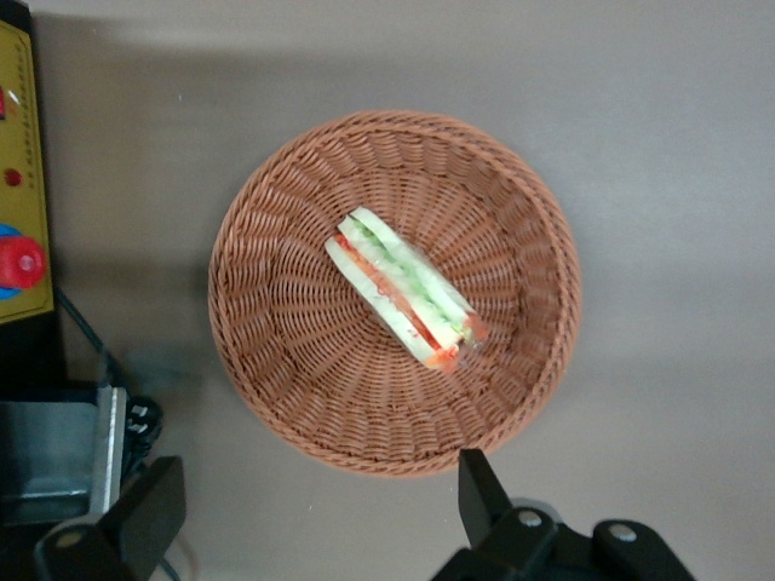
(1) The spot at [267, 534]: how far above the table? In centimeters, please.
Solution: 0.0
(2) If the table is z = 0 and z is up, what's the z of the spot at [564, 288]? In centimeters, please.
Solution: 6.1
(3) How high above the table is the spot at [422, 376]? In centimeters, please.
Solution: 1.5
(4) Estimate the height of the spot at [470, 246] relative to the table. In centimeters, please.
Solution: 1.9
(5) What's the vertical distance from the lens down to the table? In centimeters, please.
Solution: 42.0
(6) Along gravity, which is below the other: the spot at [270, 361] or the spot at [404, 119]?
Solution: spot at [270, 361]
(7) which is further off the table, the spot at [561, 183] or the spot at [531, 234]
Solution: spot at [531, 234]
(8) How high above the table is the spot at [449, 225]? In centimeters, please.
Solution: 1.8
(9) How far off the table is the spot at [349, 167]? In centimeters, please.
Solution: 2.1
